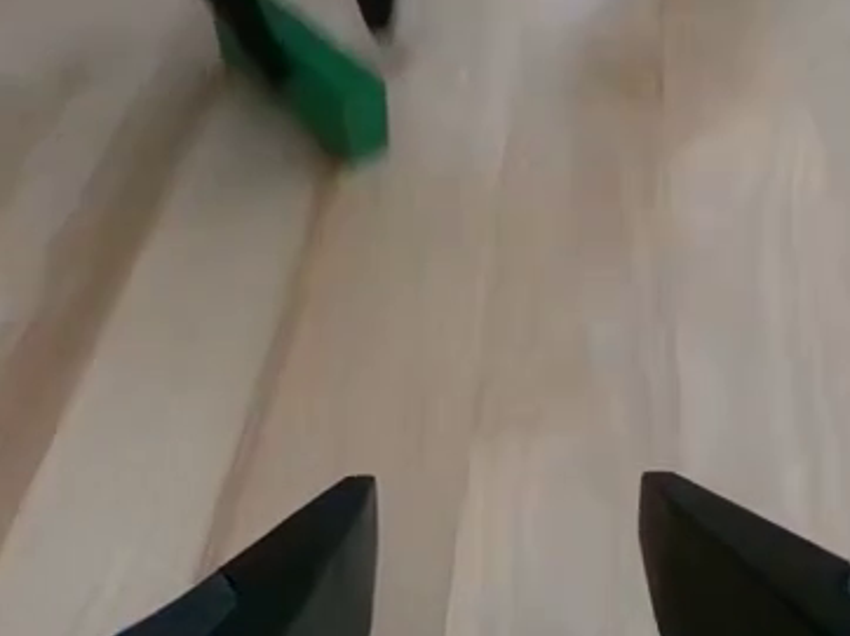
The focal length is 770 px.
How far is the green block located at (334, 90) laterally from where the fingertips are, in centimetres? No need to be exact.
4 cm left
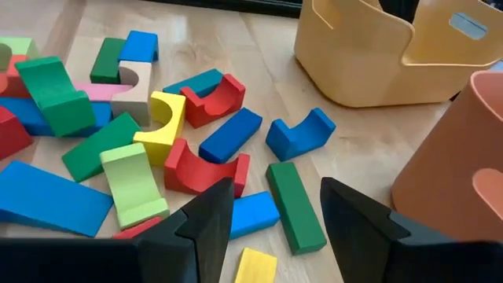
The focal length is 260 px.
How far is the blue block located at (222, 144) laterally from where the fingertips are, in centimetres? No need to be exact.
4 cm left
